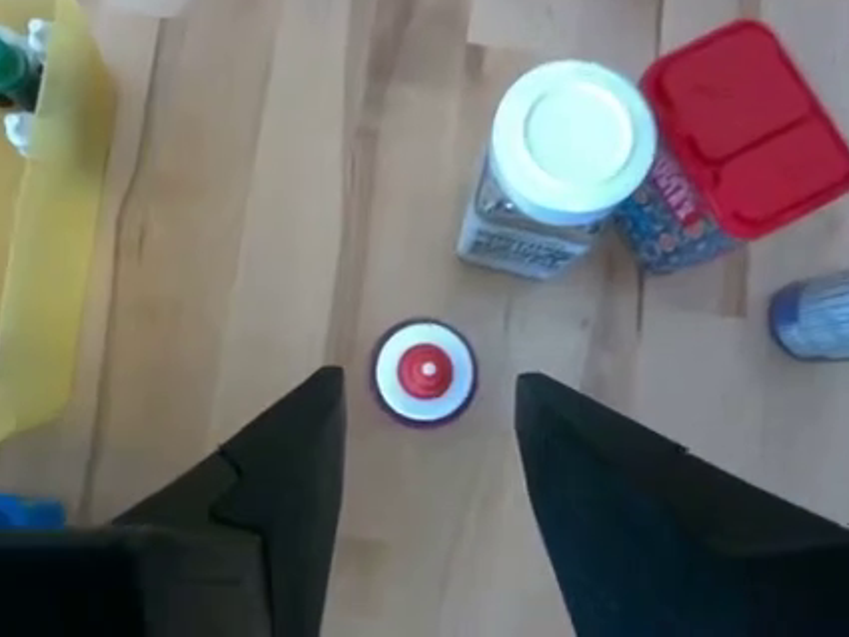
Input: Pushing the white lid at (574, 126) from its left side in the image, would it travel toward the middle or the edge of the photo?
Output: The edge
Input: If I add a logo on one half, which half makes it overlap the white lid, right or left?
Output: Right
